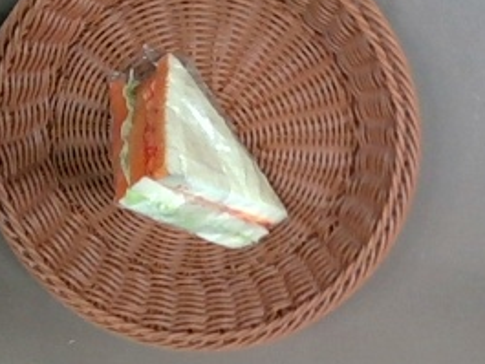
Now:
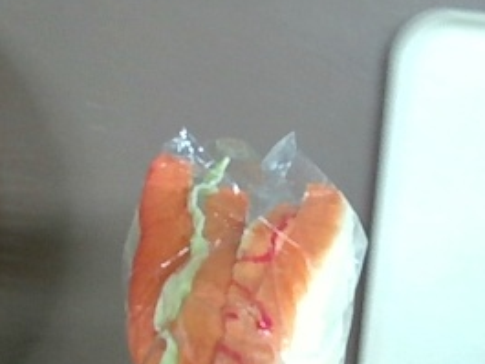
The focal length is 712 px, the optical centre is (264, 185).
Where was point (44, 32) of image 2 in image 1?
[453, 31]
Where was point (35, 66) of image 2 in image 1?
[438, 59]
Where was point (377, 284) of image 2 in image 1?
out of view
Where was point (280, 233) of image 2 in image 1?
out of view
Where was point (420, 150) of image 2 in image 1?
out of view
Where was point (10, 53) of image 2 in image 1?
[420, 45]
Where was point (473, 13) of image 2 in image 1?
out of view
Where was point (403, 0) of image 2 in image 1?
out of view
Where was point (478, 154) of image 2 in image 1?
out of view
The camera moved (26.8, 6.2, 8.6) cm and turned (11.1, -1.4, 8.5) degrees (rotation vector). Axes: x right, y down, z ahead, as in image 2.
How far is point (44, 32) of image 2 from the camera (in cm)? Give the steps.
Same point in image 1: (453, 31)
Lens distortion: small
Without the rotation = (453, 31) rotated by (-11.1, 1.4, -8.5) degrees = (452, 143)
Disparity in x = 452 - 44 = 408 px
Pixels from centre = 452 - 264 = 188 px
Depth = (focal length · move right - pixels from centre · move ahead) / disparity = (712 · 26.8 - 188 · 8.6) / 408 = (19081.6 - 1616.8) / 408 = 17464.8 / 408 = 42.8 cm
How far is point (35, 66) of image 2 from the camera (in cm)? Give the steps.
Same point in image 1: (438, 59)
Lens distortion: small
Without the rotation = (438, 59) rotated by (-11.1, 1.4, -8.5) degrees = (443, 172)
Disparity in x = 443 - 35 = 408 px
Pixels from centre = 443 - 264 = 179 px
Depth = (focal length · move right - pixels from centre · move ahead) / disparity = (712 · 26.8 - 179 · 8.6) / 408 = (19081.6 - 1539.4) / 408 = 17542.2 / 408 = 43.0 cm
